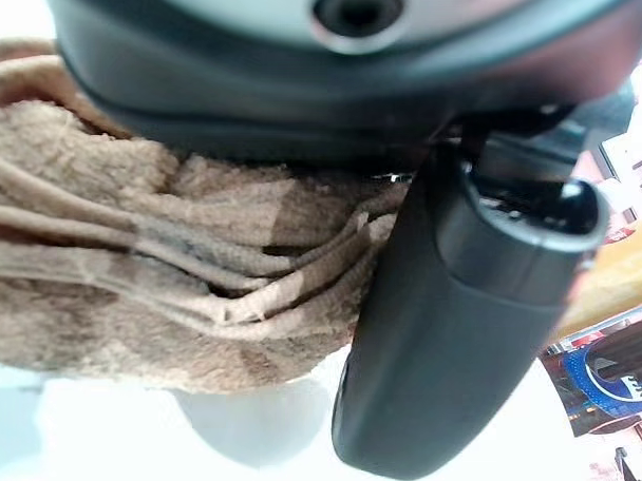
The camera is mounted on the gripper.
[request] Measure the straight-line distance from the point at (41, 44) to the point at (204, 204).
a: 9.5 cm b: 5.3 cm
[reply] b
[request] Compared with the point at (41, 44), is the point at (227, 112) farther from the camera?
a: Yes b: No
[reply] b
[request] How far away does the point at (123, 416) sit from the point where this was shot?
a: 19.1 cm b: 3.0 cm c: 10.3 cm d: 5.6 cm
[reply] c
[request] The point at (150, 412) — depth?
a: 5.1 cm b: 10.7 cm
[reply] b
[request] Distance of the point at (196, 412) from the lens?
a: 11.4 cm b: 17.1 cm
[reply] a
[request] Tell me the distance between the camera and the point at (204, 204).
a: 2.9 cm b: 4.7 cm c: 7.8 cm
[reply] c
